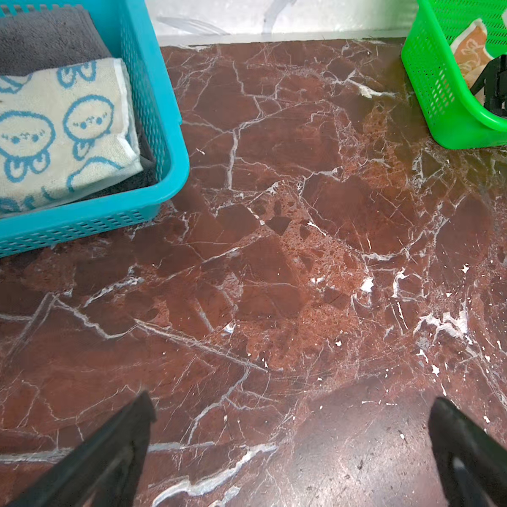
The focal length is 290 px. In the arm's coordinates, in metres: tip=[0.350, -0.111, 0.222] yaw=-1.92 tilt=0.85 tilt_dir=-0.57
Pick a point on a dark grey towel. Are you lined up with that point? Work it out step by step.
Dark grey towel: at (27, 43)
Where the gripper would land if lowered straight down: (236, 384)
Gap right in the picture ≈ -0.218 m
Gap up in the picture ≈ 0.287 m
Picture right, in the arm's axes = (cos(yaw), sin(yaw)) = (cos(-1.92), sin(-1.92)) = (-0.342, -0.940)
Picture up, in the arm's axes = (-sin(yaw), cos(yaw)) = (0.940, -0.342)
Move = gap right × picture right + gap up × picture up = -0.218 × (-0.342, -0.940) + 0.287 × (0.940, -0.342) = (0.344, 0.107) m
Target = tip + move = (0.350, -0.111) + (0.344, 0.107) = (0.694, -0.004) m
Distance to move = √(0.344² + 0.107²) = 0.360 m
Lined up (within 0.02 m)? 0.360 ≥ 0.02, so no
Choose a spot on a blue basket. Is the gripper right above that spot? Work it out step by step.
Blue basket: at (89, 217)
Where the gripper would land if lowered straight down: (236, 384)
Gap right in the picture ≈ -0.116 m
Gap up in the picture ≈ 0.108 m
Picture right, in the arm's axes = (cos(yaw), sin(yaw)) = (cos(-1.92), sin(-1.92)) = (-0.342, -0.940)
Picture up, in the arm's axes = (-sin(yaw), cos(yaw)) = (0.940, -0.342)
Move = gap right × picture right + gap up × picture up = -0.116 × (-0.342, -0.940) + 0.108 × (0.940, -0.342) = (0.141, 0.072) m
Target = tip + move = (0.350, -0.111) + (0.141, 0.072) = (0.491, -0.039) m
Distance to move = √(0.141² + 0.072²) = 0.158 m
Lined up (within 0.02 m)? 0.158 ≥ 0.02, so no
